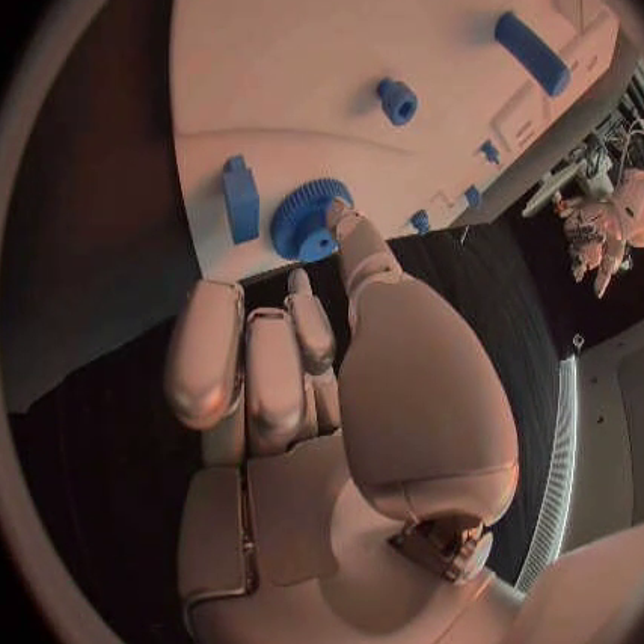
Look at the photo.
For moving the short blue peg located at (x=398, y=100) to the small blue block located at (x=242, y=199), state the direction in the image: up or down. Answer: down
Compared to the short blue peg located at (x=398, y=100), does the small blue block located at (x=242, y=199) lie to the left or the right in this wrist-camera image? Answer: left
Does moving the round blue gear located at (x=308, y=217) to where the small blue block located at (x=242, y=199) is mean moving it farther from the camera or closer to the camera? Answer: closer
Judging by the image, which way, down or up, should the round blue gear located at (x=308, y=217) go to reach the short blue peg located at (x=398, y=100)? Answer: up
